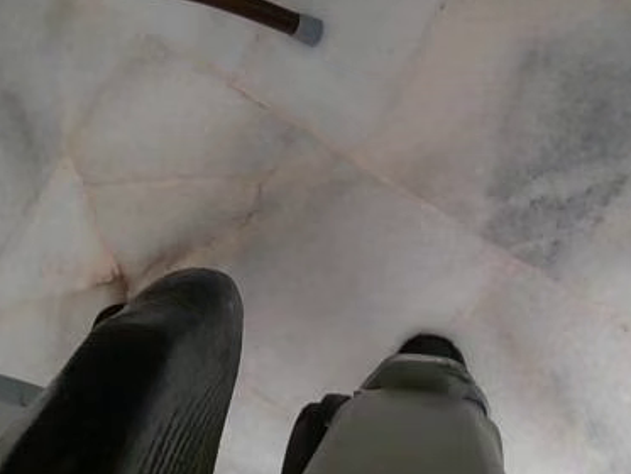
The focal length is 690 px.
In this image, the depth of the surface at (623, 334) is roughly 0.588m.
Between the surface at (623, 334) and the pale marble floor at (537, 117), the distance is 0.211m.
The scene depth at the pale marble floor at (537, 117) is 0.620m.
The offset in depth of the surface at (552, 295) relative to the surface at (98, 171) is -0.098m.
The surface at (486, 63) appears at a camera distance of 0.635m.
